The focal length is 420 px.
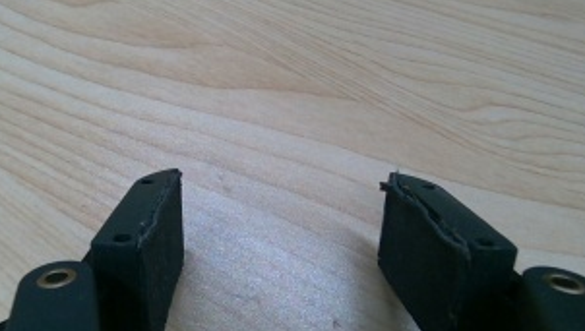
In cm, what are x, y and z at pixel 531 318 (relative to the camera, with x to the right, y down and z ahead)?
(3.5, 2.2, 6.4)

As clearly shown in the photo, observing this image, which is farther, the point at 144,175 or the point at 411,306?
the point at 144,175

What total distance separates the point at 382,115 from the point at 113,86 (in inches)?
3.60

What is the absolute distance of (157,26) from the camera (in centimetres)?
16.4

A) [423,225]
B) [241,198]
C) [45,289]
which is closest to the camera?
[45,289]

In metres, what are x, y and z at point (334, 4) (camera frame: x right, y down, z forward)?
(0.017, -0.067, 0.182)

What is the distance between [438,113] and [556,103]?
43 mm

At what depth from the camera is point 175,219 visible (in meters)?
0.08

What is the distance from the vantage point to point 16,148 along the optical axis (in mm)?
120

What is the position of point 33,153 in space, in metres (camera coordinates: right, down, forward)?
(-0.078, -0.004, 0.120)

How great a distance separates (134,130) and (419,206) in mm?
89

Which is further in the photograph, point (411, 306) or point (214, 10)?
point (214, 10)

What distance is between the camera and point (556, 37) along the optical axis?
0.18 meters

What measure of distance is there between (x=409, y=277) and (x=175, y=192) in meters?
0.05

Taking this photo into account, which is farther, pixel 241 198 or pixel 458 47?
pixel 458 47

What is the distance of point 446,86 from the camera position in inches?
6.11

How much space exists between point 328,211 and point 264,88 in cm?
5.3

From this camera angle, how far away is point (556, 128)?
5.77 inches

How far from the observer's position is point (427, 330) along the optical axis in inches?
3.13

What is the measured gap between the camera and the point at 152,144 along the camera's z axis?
126 mm

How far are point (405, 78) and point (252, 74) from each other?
5.4 centimetres

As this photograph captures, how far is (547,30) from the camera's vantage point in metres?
0.18

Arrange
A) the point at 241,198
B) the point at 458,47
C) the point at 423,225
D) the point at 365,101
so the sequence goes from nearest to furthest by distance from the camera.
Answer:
the point at 423,225
the point at 241,198
the point at 365,101
the point at 458,47
